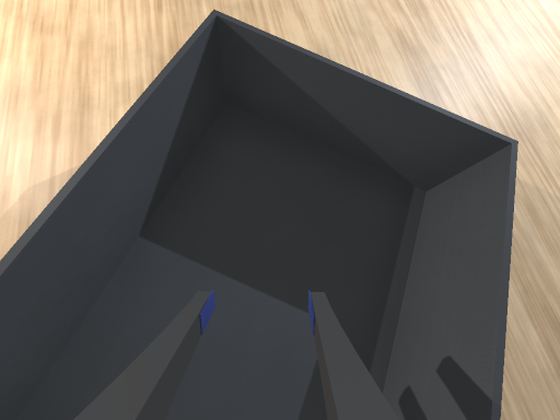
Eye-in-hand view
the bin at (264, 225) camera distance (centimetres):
19.2
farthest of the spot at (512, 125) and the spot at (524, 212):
spot at (512, 125)
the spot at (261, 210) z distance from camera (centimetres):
19.6
